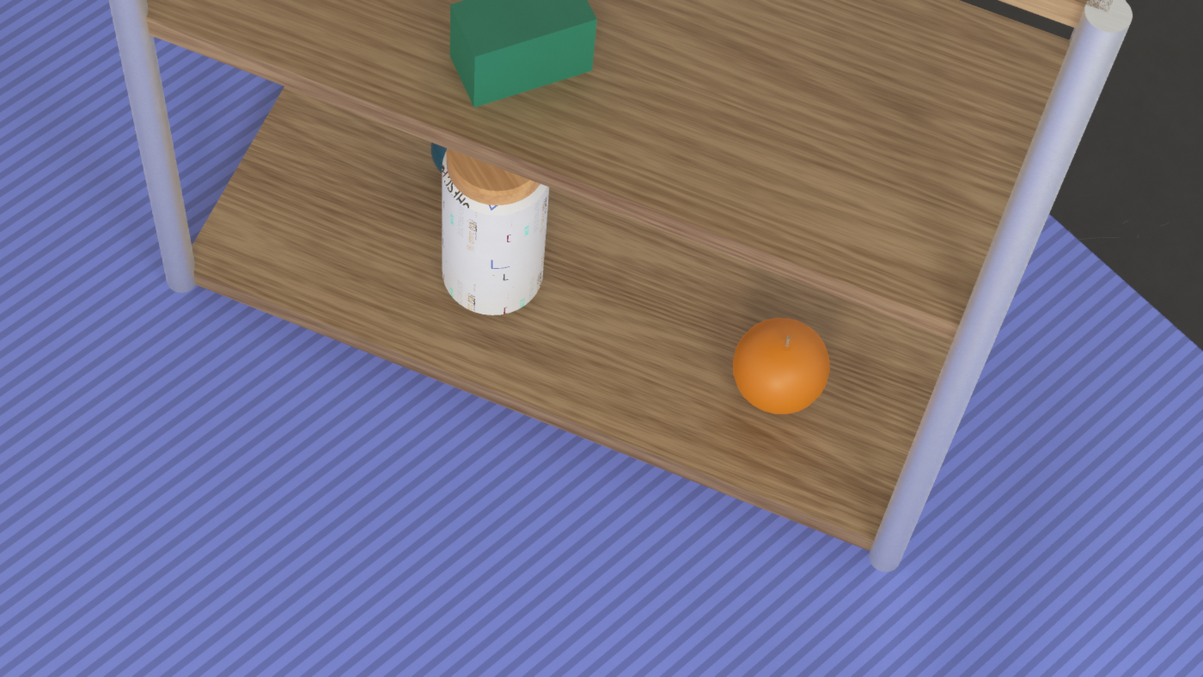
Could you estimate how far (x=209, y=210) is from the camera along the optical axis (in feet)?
5.20

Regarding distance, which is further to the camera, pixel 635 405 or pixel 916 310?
pixel 635 405

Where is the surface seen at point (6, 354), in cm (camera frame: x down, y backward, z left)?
(1.0, -152.6, 37.9)

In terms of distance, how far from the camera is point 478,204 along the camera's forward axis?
1424mm

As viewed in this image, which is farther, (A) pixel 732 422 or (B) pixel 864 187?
(A) pixel 732 422

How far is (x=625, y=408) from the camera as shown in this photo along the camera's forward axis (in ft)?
4.97

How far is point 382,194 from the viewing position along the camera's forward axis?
1579 mm

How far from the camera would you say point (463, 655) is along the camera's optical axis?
56.98 inches

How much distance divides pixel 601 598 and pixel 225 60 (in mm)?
408

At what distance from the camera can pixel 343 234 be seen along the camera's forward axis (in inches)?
61.52

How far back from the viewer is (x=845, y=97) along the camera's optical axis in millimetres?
1300

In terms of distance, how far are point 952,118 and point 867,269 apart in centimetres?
10.9

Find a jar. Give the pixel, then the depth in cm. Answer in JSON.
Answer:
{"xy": [491, 234], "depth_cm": 144.6}

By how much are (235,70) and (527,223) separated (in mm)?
303

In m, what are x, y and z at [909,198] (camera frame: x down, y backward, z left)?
(-0.074, -1.271, -0.164)

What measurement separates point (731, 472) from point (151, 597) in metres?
0.36

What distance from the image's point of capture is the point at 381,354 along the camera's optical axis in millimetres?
1535
